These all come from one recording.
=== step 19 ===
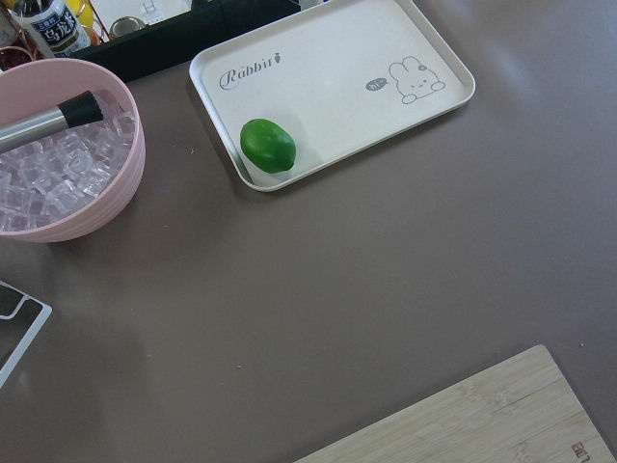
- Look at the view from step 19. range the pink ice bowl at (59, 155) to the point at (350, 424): 39.1 centimetres.
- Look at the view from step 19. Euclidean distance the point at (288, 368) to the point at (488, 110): 38.0 centimetres.
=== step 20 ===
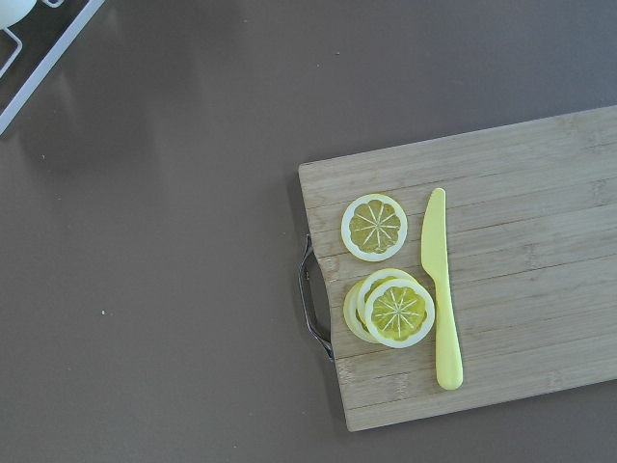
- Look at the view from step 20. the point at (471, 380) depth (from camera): 38.9 centimetres.
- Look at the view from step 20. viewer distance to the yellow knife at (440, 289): 38.7 centimetres.
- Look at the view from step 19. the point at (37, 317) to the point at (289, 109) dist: 35.8 centimetres.
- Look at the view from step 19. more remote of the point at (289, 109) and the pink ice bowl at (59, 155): The point at (289, 109).
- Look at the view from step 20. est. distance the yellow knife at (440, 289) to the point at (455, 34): 23.8 centimetres.
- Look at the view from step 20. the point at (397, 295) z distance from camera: 37.6 centimetres.
